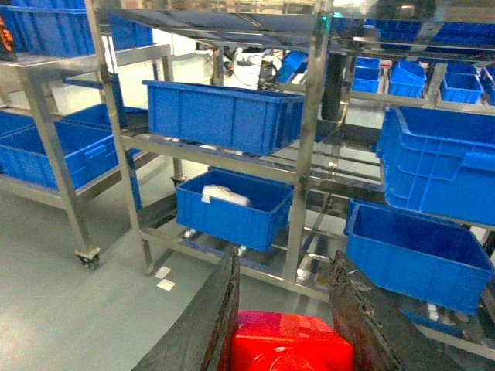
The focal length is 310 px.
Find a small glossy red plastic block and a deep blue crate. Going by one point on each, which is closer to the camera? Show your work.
Small glossy red plastic block: at (271, 342), depth ~ 7.6 cm
Deep blue crate: at (251, 226), depth ~ 115.8 cm
Comparison: 7.6 < 115.8
Closer: small glossy red plastic block
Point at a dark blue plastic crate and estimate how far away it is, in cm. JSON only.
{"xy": [431, 259], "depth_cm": 94.2}
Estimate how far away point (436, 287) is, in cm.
96.6
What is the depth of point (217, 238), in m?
1.36
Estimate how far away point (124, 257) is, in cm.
151.2
